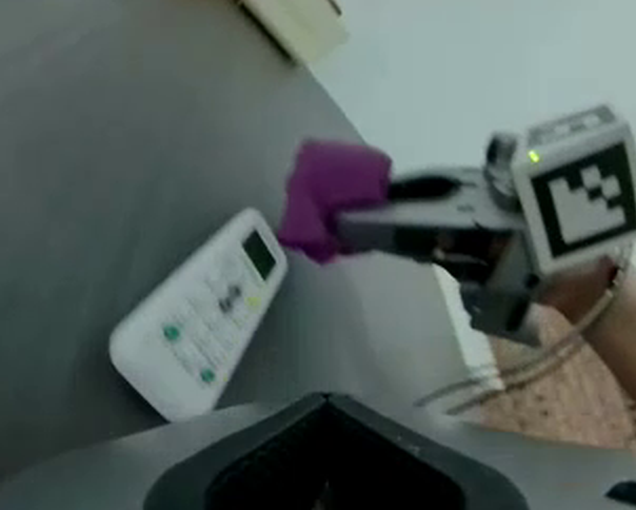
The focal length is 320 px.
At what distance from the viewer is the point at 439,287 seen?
81.7 cm

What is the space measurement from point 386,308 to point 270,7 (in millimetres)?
545

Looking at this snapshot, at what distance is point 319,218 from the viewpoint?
0.698 feet

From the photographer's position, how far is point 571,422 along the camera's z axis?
1.179 meters

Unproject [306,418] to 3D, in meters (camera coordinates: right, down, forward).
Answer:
(-0.004, 0.051, 0.092)

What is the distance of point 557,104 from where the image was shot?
0.808 metres

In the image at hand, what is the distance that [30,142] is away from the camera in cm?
10.7

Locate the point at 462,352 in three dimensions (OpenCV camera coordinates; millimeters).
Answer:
(351, 241, 724)

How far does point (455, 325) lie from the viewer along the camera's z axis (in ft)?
2.641

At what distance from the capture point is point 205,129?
23.0 cm

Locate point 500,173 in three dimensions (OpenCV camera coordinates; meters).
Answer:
(0.117, -0.051, 0.184)

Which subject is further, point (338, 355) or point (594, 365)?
point (594, 365)

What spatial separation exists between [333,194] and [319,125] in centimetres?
35.9

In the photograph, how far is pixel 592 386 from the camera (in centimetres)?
118.7

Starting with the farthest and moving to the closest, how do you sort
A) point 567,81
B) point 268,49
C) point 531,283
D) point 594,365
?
point 594,365, point 567,81, point 268,49, point 531,283

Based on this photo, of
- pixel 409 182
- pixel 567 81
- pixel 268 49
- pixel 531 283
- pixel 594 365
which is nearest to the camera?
pixel 531 283

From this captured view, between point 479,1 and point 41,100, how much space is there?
0.863 meters

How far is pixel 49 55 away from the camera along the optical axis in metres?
0.127

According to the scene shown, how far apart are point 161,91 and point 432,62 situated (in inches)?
29.13

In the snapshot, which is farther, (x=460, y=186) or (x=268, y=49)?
(x=268, y=49)

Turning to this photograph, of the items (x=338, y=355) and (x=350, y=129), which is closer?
(x=338, y=355)

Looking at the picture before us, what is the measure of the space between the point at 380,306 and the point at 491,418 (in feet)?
4.874

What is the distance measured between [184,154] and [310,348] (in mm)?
161
